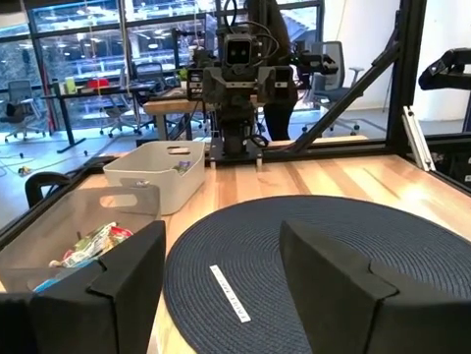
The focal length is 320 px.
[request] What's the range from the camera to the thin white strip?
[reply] Maybe 35.4cm.
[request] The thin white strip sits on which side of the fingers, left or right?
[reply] Right, as far as I can tell.
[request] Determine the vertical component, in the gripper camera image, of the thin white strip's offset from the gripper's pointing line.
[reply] Looks like 18.3cm down.
